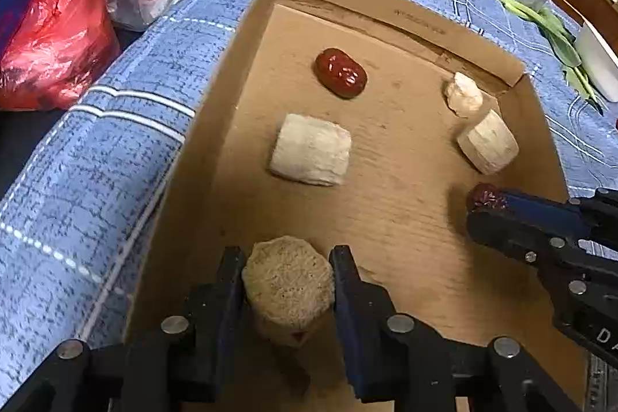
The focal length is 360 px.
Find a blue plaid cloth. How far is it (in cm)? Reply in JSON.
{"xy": [51, 270], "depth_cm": 10.5}
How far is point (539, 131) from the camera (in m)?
0.203
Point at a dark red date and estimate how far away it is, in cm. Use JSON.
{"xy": [336, 70], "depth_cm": 18.2}
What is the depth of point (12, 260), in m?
0.104
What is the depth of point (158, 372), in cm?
6.0
